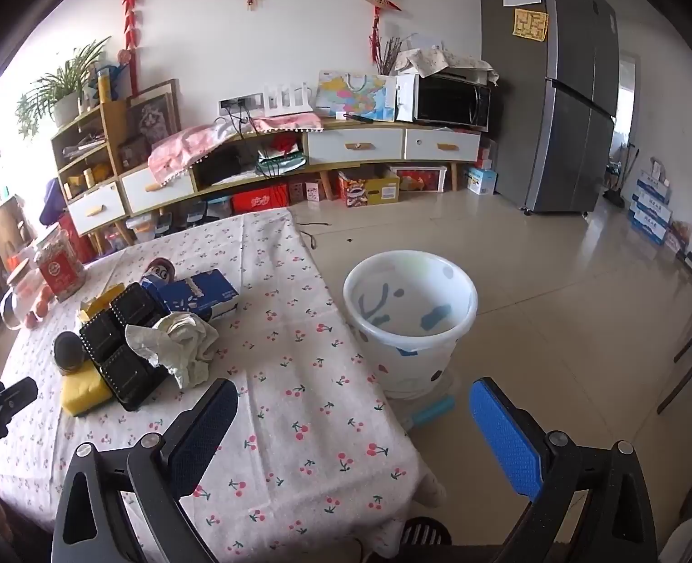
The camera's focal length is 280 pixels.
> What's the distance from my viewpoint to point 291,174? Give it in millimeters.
1340mm
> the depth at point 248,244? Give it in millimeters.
460mm
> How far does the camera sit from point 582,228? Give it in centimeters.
128.2cm
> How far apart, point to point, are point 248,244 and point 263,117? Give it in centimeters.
98.3cm
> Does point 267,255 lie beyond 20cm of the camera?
yes
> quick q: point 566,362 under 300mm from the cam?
no
